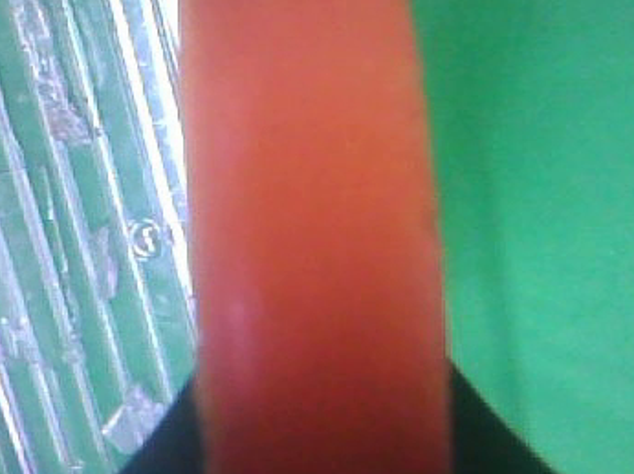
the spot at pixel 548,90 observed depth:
203 millimeters
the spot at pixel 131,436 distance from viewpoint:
254 millimeters
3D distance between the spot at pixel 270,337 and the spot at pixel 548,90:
148 millimeters
